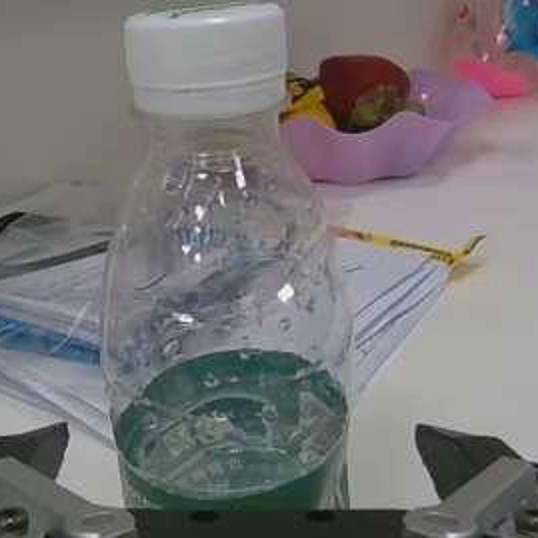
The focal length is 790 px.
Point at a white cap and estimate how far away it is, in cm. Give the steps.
Position in the image: (199, 61)
Edges: (128, 68), (284, 56)
Span in the image = √((284 - 128)² + (68 - 56)²) = 156 px
Actual span ≈ 3.0 cm
Distance = focal length × actual span / span in the image = 790 × 3.0 / 156 = 15.2 cm
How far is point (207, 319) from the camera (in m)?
0.17
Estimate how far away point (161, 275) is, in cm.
16.8
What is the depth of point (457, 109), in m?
0.65
